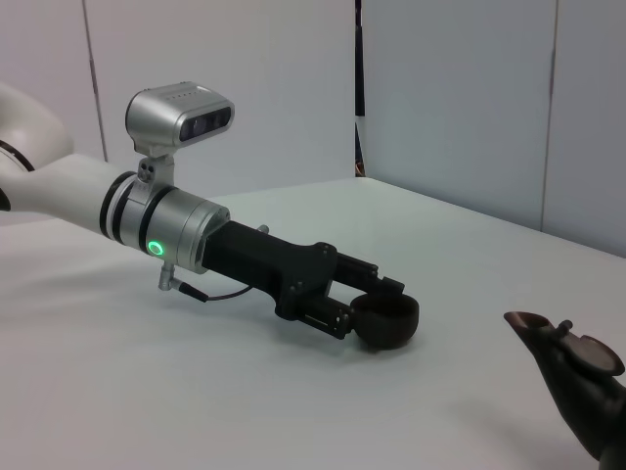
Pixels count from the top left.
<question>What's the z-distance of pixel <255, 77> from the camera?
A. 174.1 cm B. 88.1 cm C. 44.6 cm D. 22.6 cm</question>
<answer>B</answer>
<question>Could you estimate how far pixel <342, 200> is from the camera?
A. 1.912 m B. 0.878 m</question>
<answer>B</answer>
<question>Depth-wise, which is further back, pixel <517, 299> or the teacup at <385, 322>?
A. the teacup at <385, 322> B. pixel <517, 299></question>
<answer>B</answer>
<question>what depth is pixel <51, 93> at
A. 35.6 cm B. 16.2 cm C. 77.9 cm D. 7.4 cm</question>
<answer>C</answer>
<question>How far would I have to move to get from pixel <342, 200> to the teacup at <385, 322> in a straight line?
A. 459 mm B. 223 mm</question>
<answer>A</answer>
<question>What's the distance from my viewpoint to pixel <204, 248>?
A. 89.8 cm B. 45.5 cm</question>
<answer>B</answer>
